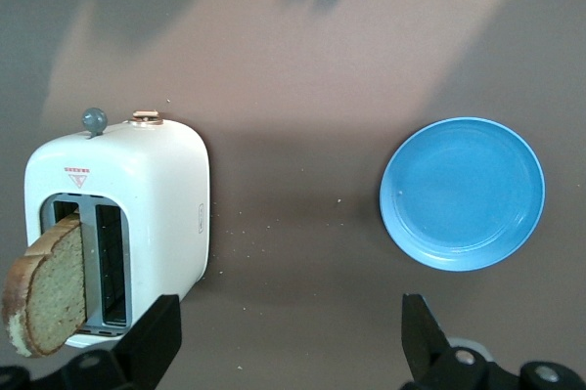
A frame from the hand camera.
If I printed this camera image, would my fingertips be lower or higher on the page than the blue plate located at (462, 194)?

Lower

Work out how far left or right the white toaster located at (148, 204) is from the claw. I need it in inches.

Left: 5.8 inches

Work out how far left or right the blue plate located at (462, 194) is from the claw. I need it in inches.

Right: 7.8 inches

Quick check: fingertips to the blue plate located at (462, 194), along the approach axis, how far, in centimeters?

32.2 centimeters

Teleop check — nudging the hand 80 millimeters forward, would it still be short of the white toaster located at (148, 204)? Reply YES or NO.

YES

